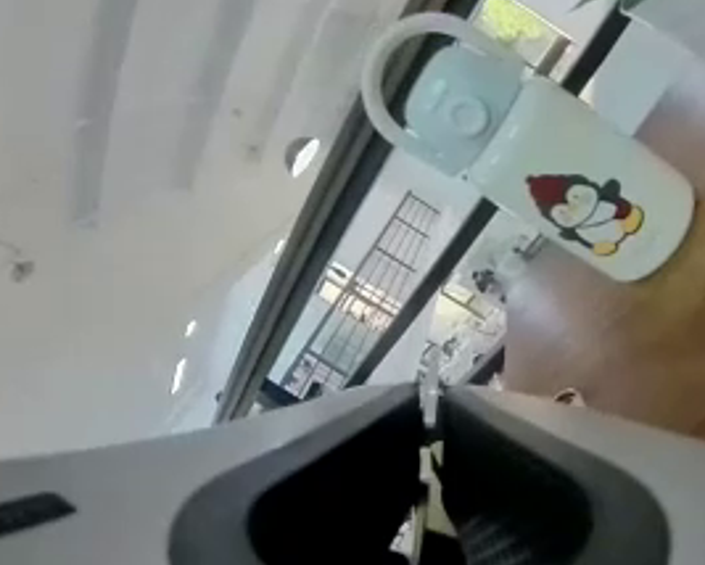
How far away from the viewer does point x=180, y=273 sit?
610.5 cm.
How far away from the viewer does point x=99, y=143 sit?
359.6 cm.
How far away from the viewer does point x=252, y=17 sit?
401.0 cm.
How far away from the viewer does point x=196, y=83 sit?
413.9 cm.
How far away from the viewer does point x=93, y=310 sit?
498.0 cm.
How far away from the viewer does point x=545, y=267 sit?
37.6 cm.
